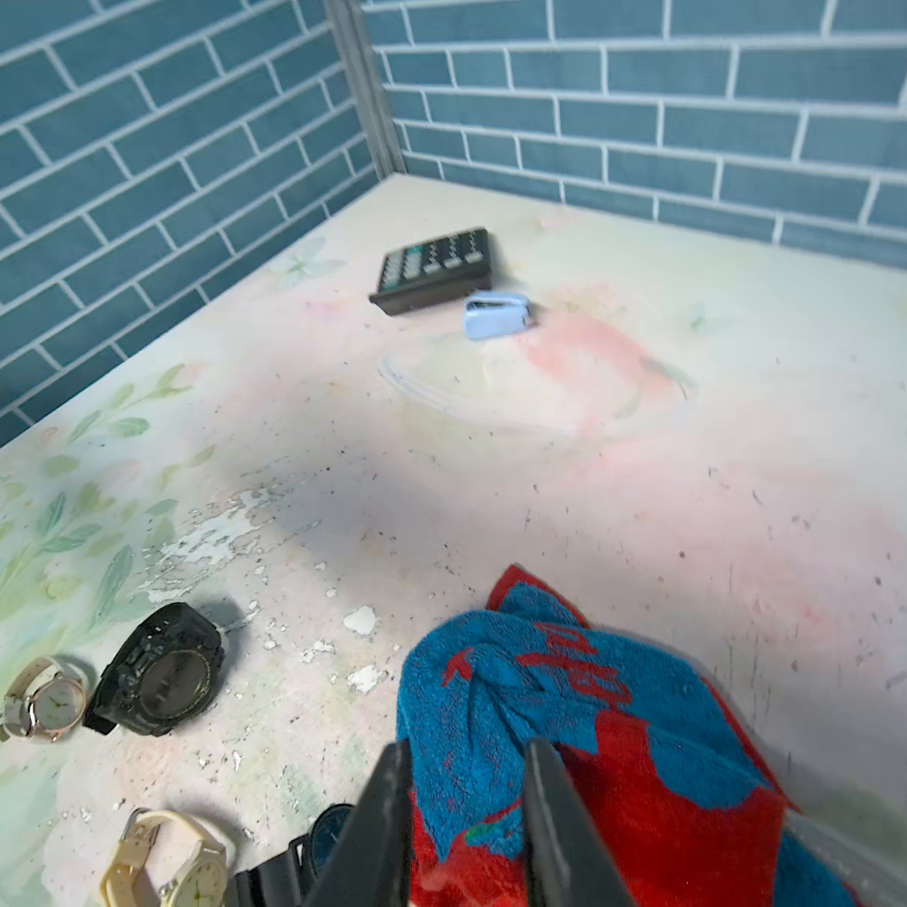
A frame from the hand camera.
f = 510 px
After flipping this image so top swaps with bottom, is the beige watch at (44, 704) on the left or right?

left

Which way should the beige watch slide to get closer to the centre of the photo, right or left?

right

